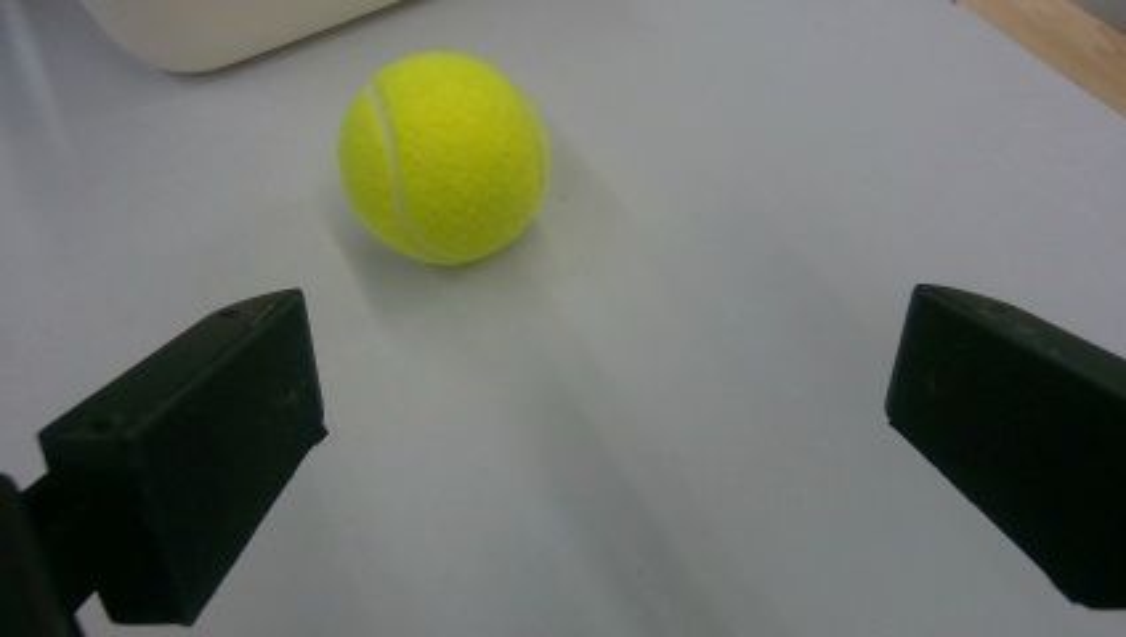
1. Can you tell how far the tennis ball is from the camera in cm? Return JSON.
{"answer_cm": 16.1}
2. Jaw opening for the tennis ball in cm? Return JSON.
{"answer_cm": 6.3}
